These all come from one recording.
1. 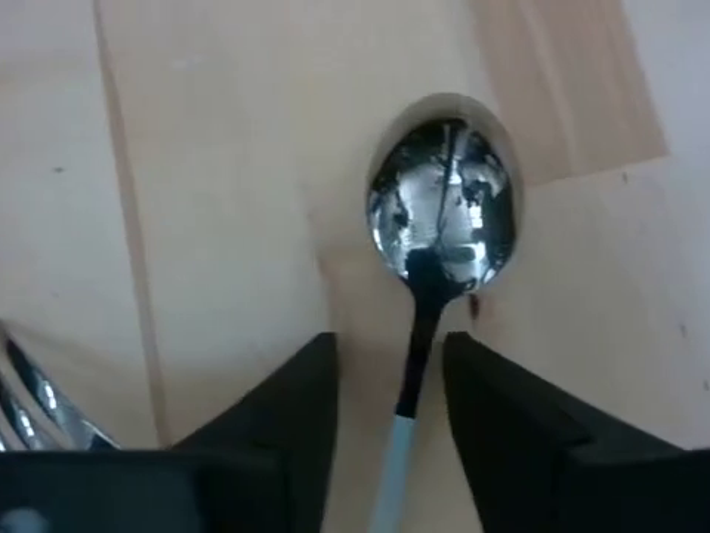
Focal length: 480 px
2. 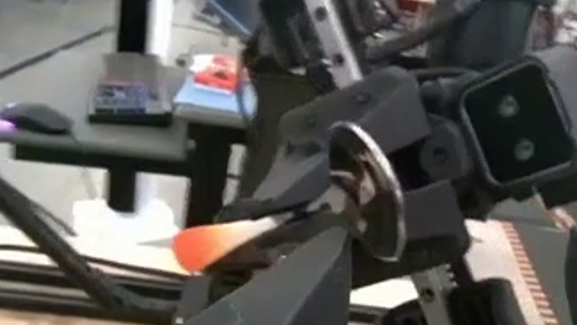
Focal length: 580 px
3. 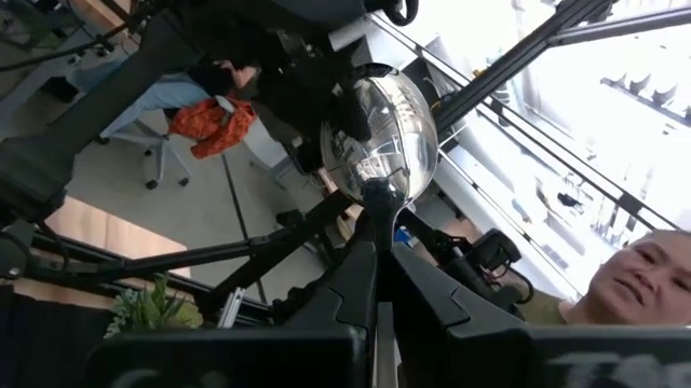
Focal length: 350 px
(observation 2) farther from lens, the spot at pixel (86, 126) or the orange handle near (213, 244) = the spot at pixel (86, 126)
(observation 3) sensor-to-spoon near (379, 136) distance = 0.113 metres
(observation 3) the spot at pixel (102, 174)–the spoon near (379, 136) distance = 2.405 metres
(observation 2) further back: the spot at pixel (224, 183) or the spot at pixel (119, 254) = the spot at pixel (224, 183)
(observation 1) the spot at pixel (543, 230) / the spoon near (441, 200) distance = 0.030 metres
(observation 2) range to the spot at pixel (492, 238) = 3.292 metres
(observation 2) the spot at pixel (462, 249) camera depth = 0.199 metres
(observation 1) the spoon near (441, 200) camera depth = 0.098 metres
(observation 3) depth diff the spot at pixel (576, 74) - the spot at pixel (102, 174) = 0.436 metres
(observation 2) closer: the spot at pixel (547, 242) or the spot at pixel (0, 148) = the spot at pixel (0, 148)
